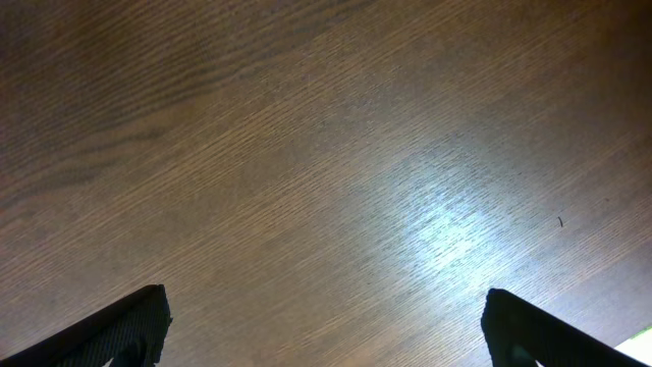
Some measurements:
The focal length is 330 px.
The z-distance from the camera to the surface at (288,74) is 21 cm.
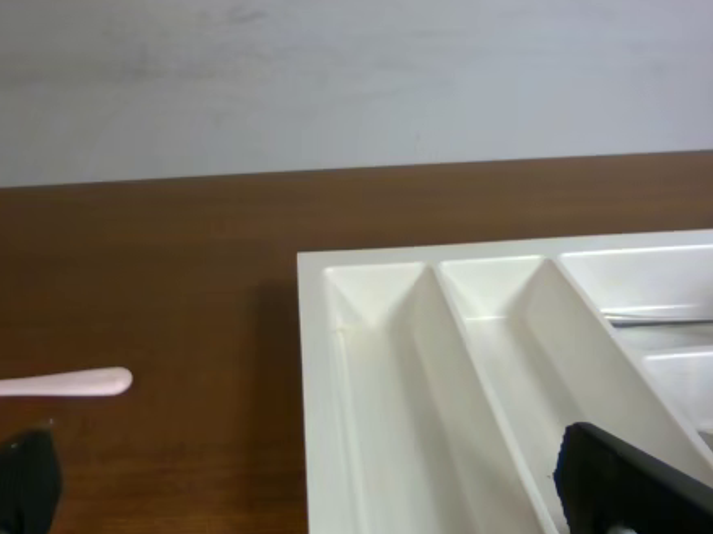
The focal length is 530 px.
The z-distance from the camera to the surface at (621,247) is 38 cm.
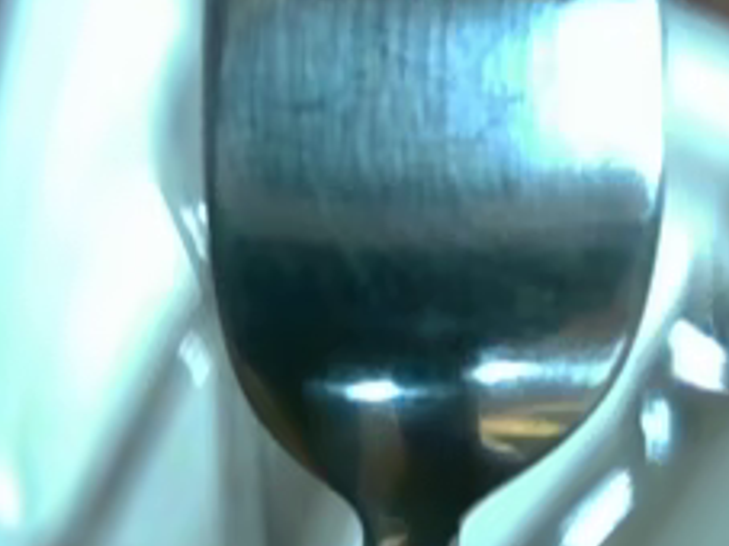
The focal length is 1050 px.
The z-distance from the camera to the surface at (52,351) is 30 cm.
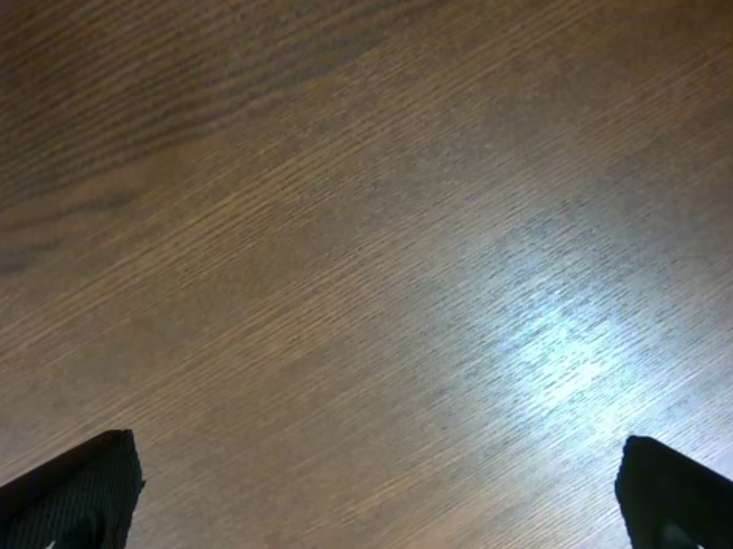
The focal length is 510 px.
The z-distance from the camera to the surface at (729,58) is 22 cm.
